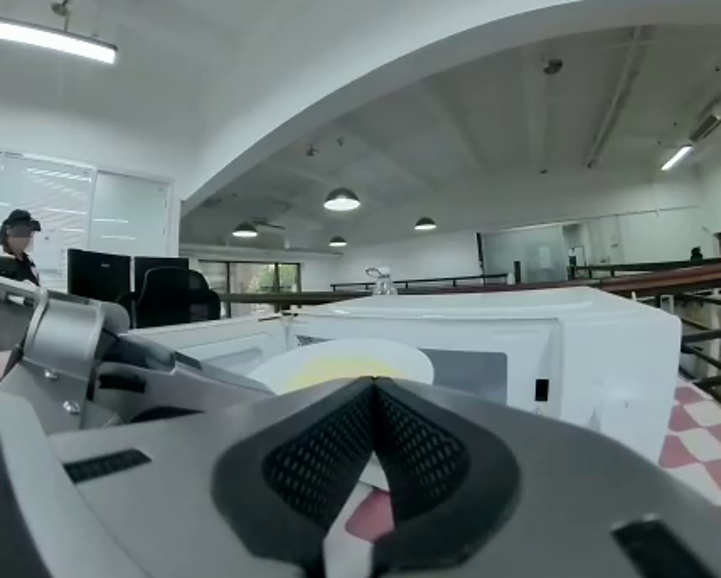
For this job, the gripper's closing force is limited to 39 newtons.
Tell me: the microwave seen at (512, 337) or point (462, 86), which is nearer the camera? microwave seen at (512, 337)
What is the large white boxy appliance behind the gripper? It is a microwave.
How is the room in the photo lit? It is lit by ceiling lamps and tube lights, with some daylight coming through the windows at the back.
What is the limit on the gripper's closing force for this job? 39 newtons
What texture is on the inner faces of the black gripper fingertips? A grid of small holes or dimples
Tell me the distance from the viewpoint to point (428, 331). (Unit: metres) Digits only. 0.25
